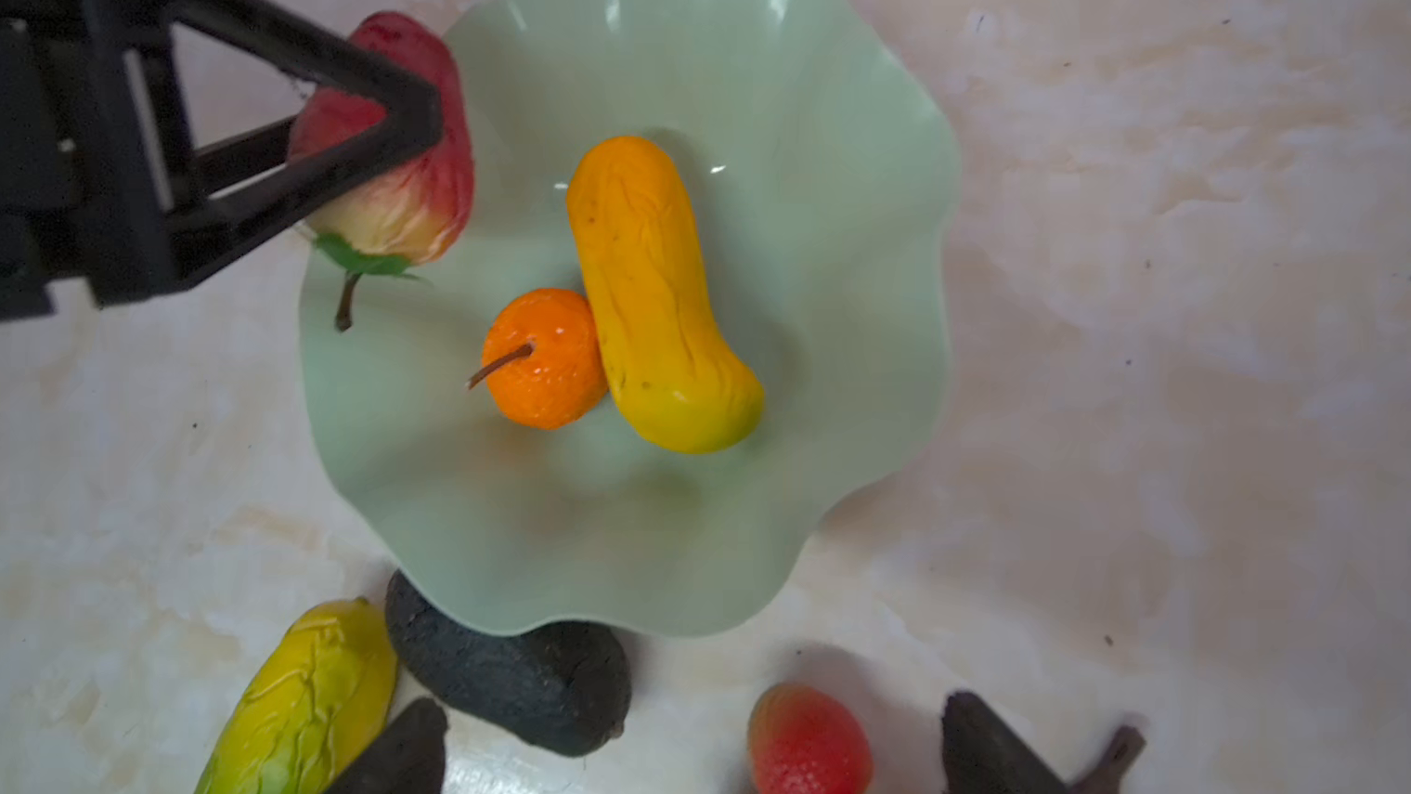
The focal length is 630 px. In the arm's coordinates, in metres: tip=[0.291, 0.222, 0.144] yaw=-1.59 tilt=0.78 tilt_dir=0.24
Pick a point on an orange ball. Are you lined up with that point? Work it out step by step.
Orange ball: at (544, 357)
Going straight down, the gripper lands at: (775, 635)
Gap right in the image ≈ -0.073 m
Gap up in the image ≈ 0.089 m
Image right, in the arm's axes = (cos(yaw), sin(yaw)) = (cos(-1.59), sin(-1.59)) = (-0.019, -1.000)
Image up, in the arm's axes = (-sin(yaw), cos(yaw)) = (1.000, -0.019)
Move = gap right * image right + gap up * image up = -0.073 * (-0.019, -1.000) + 0.089 * (1.000, -0.019) = (0.090, 0.071) m
Goal = tip + move = (0.291, 0.222) + (0.090, 0.071) = (0.381, 0.293) m
Length of the move = sqrt(0.090^2 + 0.071^2) = 0.115 m
Lined up (within 0.02 m)? 0.115 >= 0.02, so no
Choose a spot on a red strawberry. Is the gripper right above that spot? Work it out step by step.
Red strawberry: at (430, 203)
Going straight down, the gripper lands at: (775, 635)
Gap right in the image ≈ -0.086 m
Gap up in the image ≈ 0.117 m
Image right, in the arm's axes = (cos(yaw), sin(yaw)) = (cos(-1.59), sin(-1.59)) = (-0.019, -1.000)
Image up, in the arm's axes = (-sin(yaw), cos(yaw)) = (1.000, -0.019)
Move = gap right * image right + gap up * image up = -0.086 * (-0.019, -1.000) + 0.117 * (1.000, -0.019) = (0.119, 0.084) m
Goal = tip + move = (0.291, 0.222) + (0.119, 0.084) = (0.410, 0.306) m
Length of the move = sqrt(0.119^2 + 0.084^2) = 0.146 m
Lined up (within 0.02 m)? 0.146 >= 0.02, so no
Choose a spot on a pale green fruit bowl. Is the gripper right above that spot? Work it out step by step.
Pale green fruit bowl: at (864, 106)
Going straight down, the gripper lands at: (775, 635)
Gap right in the image ≈ 0.041 m
Gap up in the image ≈ 0.155 m
Image right, in the arm's axes = (cos(yaw), sin(yaw)) = (cos(-1.59), sin(-1.59)) = (-0.019, -1.000)
Image up, in the arm's axes = (-sin(yaw), cos(yaw)) = (1.000, -0.019)
Move = gap right * image right + gap up * image up = 0.041 * (-0.019, -1.000) + 0.155 * (1.000, -0.019) = (0.154, -0.044) m
Goal = tip + move = (0.291, 0.222) + (0.154, -0.044) = (0.445, 0.178) m
Length of the move = sqrt(0.154^2 + (-0.044)^2) = 0.160 m
Lined up (within 0.02 m)? 0.160 >= 0.02, so no
